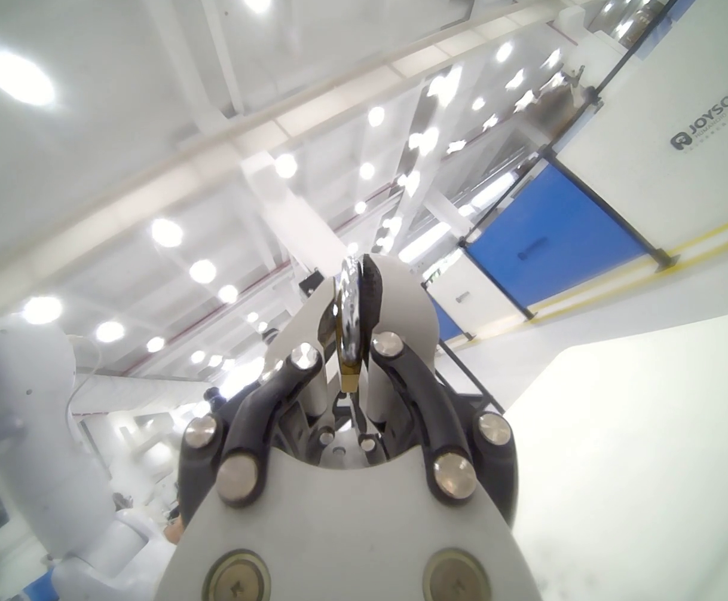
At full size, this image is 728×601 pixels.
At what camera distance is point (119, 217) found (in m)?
1.937

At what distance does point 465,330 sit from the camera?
4211mm

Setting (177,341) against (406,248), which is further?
(406,248)

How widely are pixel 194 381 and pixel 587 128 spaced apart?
264.64 inches

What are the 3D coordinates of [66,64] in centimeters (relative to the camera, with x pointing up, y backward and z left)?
(138.3, -137.5, 174.8)

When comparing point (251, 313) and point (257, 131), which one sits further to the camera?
point (251, 313)

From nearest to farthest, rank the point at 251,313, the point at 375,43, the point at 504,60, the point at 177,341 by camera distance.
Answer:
the point at 375,43 → the point at 504,60 → the point at 177,341 → the point at 251,313

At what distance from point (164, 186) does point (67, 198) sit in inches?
30.07

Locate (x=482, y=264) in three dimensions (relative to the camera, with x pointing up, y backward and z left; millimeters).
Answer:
(411, -3352, -1361)

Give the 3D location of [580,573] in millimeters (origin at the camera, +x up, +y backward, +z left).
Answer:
(-245, -249, -195)

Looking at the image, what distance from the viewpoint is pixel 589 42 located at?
3227mm

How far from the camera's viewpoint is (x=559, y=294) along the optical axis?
2798 mm

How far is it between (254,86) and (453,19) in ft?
7.939

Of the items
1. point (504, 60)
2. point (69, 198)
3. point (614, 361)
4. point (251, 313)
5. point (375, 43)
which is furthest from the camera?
point (251, 313)

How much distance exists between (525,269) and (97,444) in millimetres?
5770

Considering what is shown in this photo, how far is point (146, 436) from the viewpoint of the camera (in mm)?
4443

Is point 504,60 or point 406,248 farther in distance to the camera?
point 406,248

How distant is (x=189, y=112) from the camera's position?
2065 mm

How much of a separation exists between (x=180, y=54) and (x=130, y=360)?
407.6cm

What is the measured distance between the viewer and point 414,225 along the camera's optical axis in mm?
5500

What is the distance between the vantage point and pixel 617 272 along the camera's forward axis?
7.282ft

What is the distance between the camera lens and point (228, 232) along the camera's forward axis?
3220 mm

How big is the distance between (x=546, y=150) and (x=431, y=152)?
2095 millimetres
